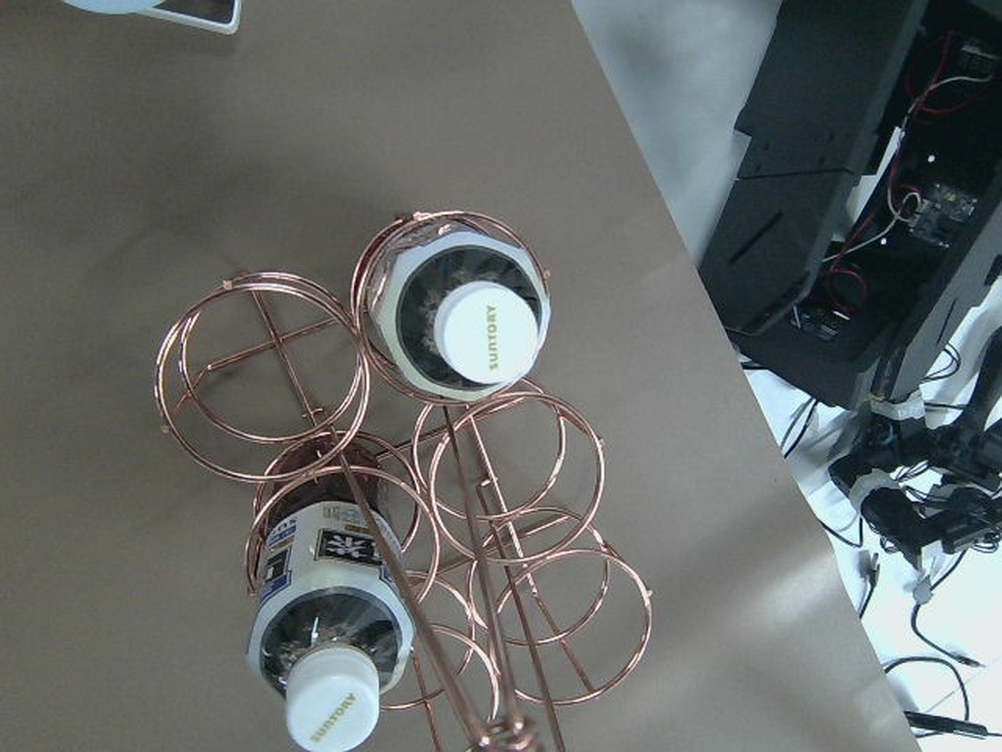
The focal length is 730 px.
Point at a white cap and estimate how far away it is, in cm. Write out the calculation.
Position in the image: (332, 690)
Endpoints: (287, 697), (378, 697)
Apparent span = 378 - 287 = 91 px
Real span ~ 3.2 cm
Depth = focal length * real span / apparent span = 730 * 3.2 / 91 = 25.7 cm
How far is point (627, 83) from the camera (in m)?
0.531
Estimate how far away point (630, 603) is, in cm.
50.9
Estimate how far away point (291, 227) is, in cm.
40.3
